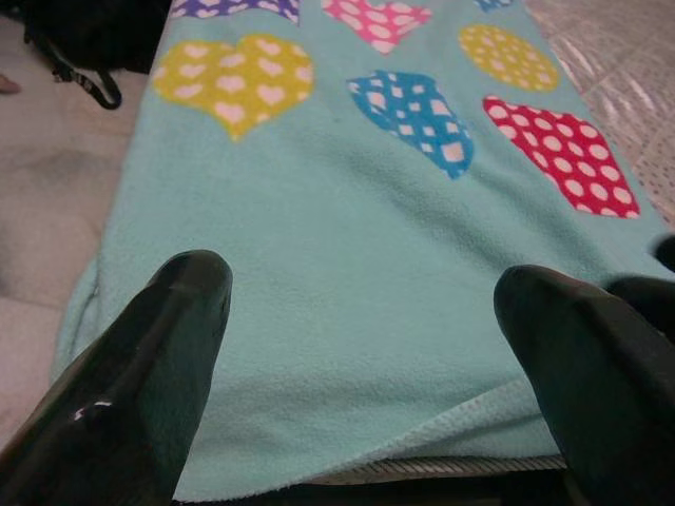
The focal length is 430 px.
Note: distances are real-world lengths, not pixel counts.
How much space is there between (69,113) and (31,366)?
0.51 metres

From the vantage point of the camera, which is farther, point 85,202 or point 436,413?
point 85,202

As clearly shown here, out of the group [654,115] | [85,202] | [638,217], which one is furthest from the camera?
[85,202]

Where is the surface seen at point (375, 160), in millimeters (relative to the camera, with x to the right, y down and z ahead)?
(25, -68, 325)

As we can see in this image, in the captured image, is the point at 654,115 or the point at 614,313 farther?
the point at 654,115

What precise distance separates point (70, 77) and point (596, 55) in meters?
0.98

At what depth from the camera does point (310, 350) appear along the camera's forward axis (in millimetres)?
224

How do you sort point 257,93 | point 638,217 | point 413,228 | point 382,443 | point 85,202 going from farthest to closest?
point 85,202
point 638,217
point 257,93
point 413,228
point 382,443

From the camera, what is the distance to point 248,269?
0.24 metres

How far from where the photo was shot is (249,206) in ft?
0.89

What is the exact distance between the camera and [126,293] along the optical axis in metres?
0.22

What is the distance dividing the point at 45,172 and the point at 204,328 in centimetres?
86.9

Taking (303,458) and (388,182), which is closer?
(303,458)

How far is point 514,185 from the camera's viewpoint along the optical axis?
14.28 inches

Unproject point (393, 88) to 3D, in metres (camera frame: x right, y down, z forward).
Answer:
(0.048, -0.154, 0.406)

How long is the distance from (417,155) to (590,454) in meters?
0.27

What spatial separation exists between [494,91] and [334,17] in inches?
7.44

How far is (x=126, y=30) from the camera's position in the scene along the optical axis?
2.902ft

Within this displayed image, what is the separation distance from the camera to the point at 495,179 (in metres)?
0.36

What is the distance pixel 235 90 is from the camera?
325 millimetres

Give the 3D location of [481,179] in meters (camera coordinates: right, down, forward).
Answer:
(0.116, -0.060, 0.360)

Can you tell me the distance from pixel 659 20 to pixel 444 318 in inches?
37.66

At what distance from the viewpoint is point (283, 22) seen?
1.311 ft
